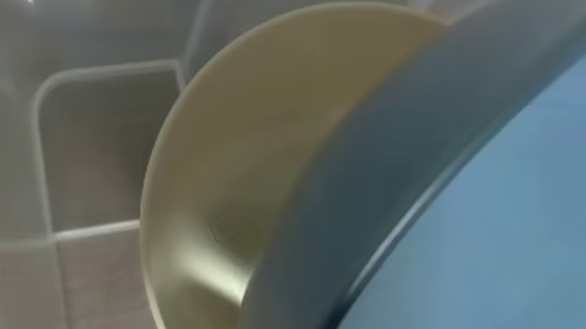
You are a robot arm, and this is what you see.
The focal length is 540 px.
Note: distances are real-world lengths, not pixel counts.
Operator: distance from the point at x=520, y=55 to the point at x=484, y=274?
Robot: My estimate is 7.8 cm.
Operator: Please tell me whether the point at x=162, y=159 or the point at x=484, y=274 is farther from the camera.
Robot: The point at x=162, y=159, it's more distant.
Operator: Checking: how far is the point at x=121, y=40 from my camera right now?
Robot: Close to 25.3 cm.
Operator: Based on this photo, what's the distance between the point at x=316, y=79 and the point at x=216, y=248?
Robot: It's about 7.2 cm.
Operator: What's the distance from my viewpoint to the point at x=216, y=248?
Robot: Roughly 18.5 cm from the viewpoint.
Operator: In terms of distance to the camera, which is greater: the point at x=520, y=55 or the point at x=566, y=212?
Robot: That's the point at x=566, y=212.
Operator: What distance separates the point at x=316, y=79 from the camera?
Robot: 20.4 cm from the camera.
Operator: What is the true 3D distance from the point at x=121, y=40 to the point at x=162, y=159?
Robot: About 10.8 cm apart.
